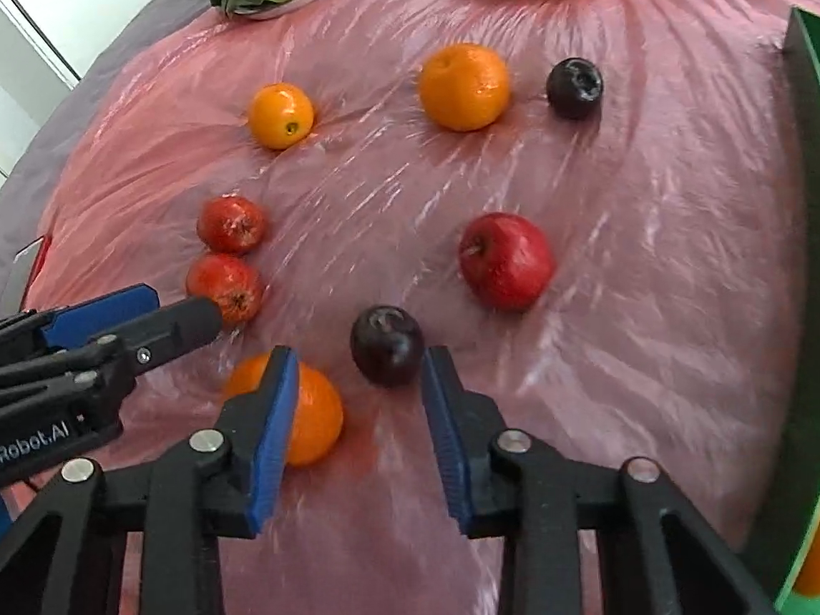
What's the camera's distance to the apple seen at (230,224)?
8.0in
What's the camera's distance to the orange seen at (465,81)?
7.3in
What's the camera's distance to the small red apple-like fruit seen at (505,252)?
5.4in
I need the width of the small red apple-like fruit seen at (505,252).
1.3in
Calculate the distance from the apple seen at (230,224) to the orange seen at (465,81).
5.0in
